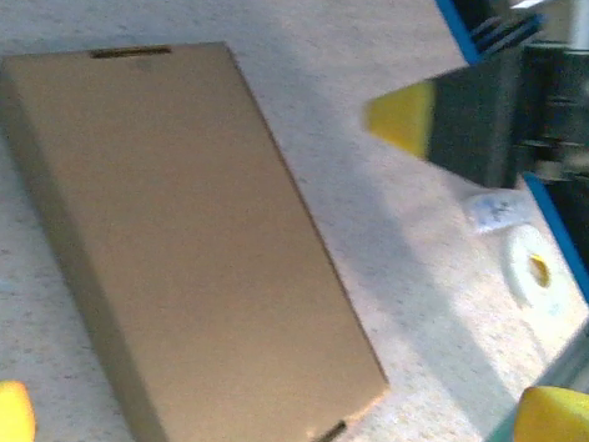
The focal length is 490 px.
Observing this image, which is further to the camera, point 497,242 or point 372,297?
point 497,242

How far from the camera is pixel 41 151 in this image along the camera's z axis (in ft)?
0.827

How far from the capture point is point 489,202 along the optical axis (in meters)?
0.592

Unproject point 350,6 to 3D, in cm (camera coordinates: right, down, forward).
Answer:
(6.4, -24.9, 57.4)

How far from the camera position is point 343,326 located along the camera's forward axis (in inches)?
13.10

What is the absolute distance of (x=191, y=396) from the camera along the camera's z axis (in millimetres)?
255

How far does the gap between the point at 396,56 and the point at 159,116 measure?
1.257ft

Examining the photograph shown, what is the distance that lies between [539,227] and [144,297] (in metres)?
0.572

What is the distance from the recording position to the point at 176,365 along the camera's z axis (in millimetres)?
255

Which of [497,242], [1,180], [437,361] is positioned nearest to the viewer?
[1,180]

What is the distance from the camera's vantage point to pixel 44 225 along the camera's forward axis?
0.927 feet

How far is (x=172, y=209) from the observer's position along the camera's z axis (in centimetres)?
28.6

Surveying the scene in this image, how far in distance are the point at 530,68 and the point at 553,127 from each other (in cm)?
3.0

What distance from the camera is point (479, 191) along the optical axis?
0.603 m

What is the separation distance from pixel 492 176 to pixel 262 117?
0.184 metres

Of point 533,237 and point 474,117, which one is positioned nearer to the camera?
point 474,117

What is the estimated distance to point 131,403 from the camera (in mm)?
263

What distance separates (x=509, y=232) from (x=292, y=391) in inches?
16.27

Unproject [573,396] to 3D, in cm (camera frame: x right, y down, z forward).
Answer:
(4.8, 3.0, 8.5)

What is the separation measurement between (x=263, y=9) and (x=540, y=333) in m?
0.476

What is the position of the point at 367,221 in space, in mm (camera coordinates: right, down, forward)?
(68, 1, 466)

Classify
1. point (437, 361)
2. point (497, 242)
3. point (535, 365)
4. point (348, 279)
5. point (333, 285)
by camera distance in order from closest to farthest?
point (333, 285) → point (348, 279) → point (437, 361) → point (535, 365) → point (497, 242)

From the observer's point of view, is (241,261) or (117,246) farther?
(241,261)
